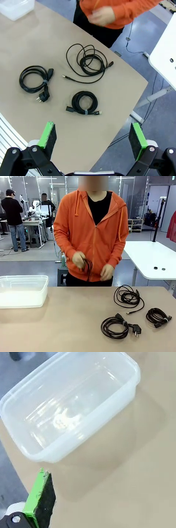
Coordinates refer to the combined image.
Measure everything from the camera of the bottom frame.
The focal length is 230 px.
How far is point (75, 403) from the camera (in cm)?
62.8
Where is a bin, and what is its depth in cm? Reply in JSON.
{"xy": [71, 395], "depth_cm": 63.8}
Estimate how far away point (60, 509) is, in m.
0.509
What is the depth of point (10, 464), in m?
1.533
